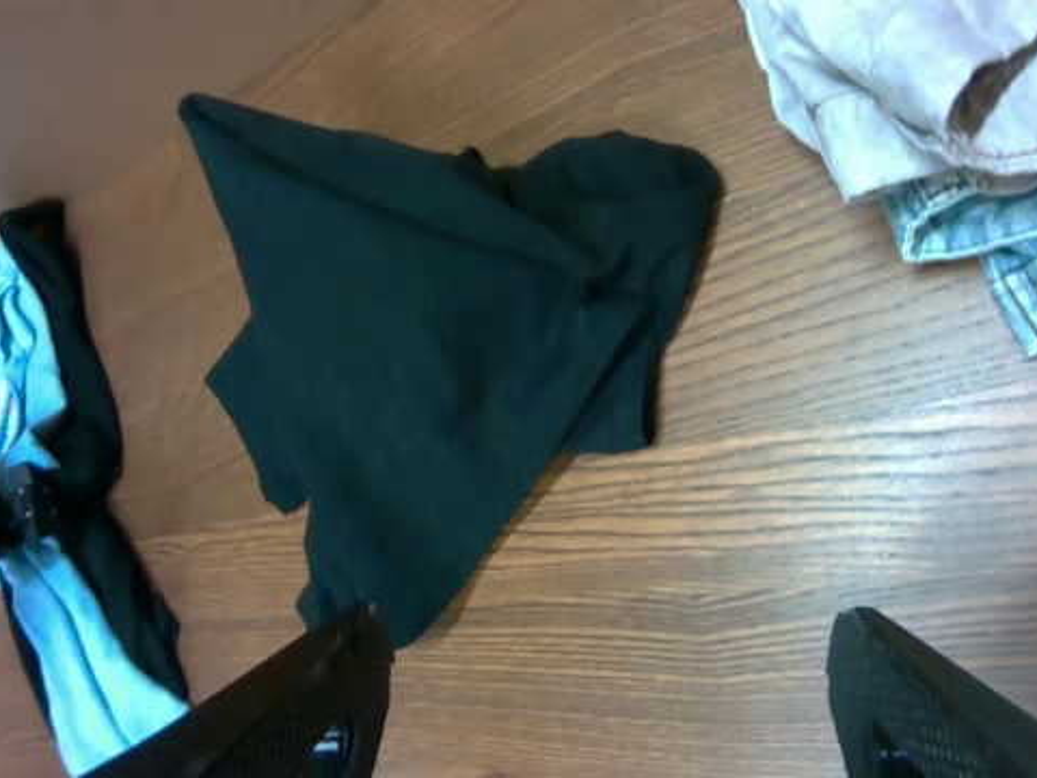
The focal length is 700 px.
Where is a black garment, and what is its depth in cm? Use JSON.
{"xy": [467, 288], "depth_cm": 39.3}
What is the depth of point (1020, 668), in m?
0.275
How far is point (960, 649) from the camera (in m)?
0.287
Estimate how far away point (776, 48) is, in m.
0.286
